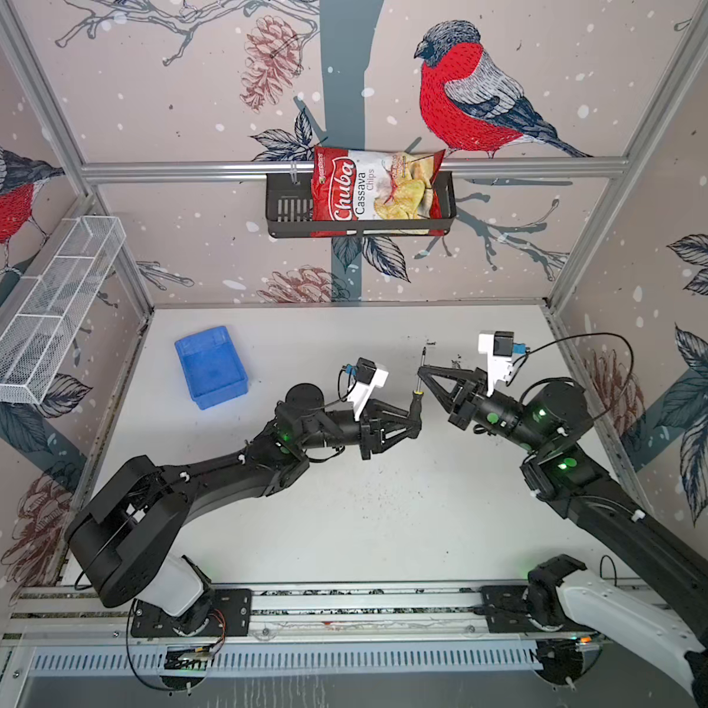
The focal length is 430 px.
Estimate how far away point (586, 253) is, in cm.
111.5
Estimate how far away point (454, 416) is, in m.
0.623
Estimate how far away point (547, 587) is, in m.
0.657
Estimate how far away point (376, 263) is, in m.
1.188
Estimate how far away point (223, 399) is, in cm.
102.1
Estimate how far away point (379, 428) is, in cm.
66.3
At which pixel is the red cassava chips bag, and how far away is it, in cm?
(347, 184), 88.7 cm
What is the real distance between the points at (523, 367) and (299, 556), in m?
0.538
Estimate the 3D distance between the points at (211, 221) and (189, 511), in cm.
78.5
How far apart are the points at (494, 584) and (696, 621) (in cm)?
43.4
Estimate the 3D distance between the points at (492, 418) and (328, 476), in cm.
41.3
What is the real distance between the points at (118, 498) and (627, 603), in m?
0.643
